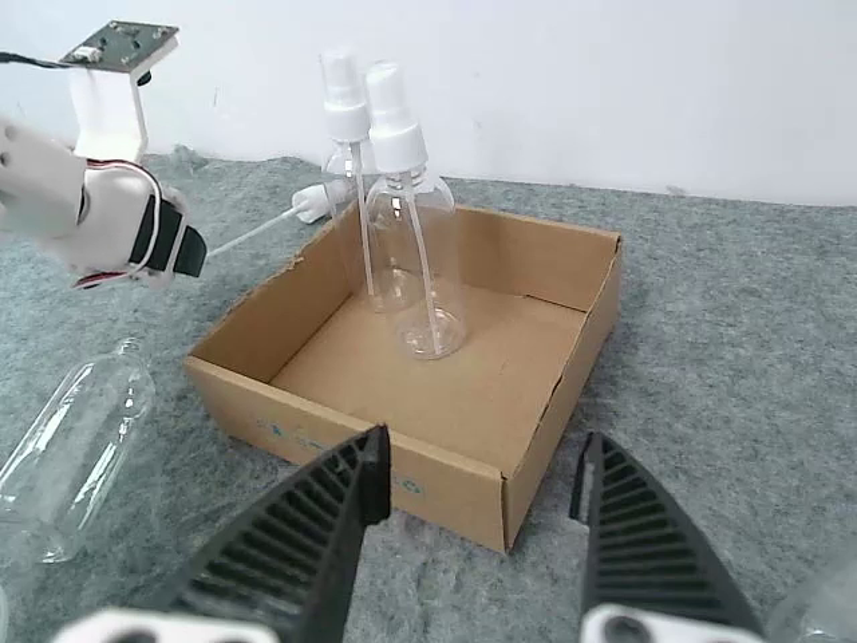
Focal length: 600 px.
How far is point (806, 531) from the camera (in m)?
0.294
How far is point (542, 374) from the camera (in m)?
0.392
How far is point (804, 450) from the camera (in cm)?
32.4
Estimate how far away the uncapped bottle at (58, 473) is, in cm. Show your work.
Actual span ≈ 17.0 cm
Edge pixels: (14, 560), (128, 337)
Apparent span = √((128 - 14)² + (560 - 337)²) = 250 px
Distance = focal length · actual span / apparent span = 600 · 17.0 / 250 = 40.8 cm
